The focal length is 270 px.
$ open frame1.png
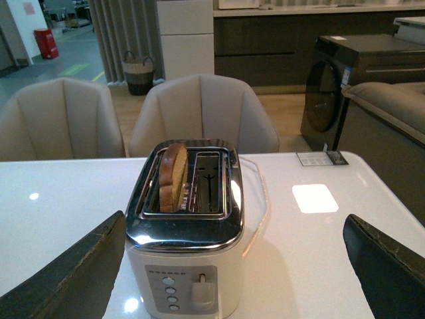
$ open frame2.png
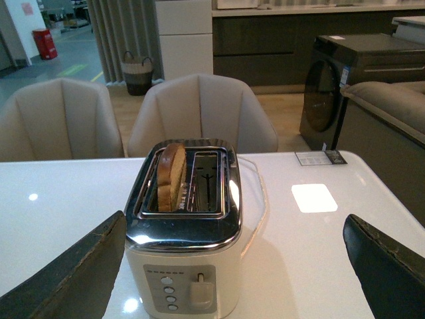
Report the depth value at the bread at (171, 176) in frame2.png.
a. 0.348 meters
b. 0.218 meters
a

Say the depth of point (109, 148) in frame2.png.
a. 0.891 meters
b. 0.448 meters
a

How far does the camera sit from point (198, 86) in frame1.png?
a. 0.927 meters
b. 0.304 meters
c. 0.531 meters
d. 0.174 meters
a

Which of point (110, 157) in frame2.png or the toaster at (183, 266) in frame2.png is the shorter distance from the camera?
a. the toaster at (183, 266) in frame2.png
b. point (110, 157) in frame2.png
a

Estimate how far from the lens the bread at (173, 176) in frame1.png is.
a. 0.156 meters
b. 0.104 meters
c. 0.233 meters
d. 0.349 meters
d

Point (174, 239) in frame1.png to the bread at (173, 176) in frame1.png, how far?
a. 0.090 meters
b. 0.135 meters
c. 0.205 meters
a

